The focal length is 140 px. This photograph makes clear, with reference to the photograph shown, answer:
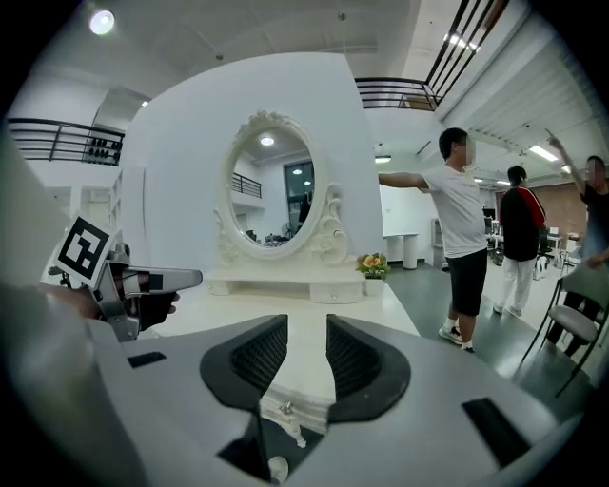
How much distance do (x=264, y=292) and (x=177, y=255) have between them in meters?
0.683

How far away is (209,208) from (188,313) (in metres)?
0.520

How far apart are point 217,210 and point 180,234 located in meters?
0.353

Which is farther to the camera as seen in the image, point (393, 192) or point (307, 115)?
point (393, 192)

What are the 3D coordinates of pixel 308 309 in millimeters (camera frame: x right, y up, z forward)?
(13, -216, 447)

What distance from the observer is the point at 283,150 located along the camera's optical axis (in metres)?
0.593

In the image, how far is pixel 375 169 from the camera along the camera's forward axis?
1.696 ft

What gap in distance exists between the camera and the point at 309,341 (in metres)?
0.304

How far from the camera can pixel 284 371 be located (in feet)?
0.728

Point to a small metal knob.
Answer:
(286, 407)

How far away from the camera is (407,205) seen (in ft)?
9.209

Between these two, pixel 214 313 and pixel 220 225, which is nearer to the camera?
pixel 214 313

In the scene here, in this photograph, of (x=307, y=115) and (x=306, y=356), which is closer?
(x=306, y=356)

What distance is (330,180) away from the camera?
1.756ft

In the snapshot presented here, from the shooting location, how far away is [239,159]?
2.122ft

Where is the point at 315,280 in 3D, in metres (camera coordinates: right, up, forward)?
(0.035, -0.118, 0.460)

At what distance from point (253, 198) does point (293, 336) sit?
2.009 feet

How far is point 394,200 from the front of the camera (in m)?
2.841
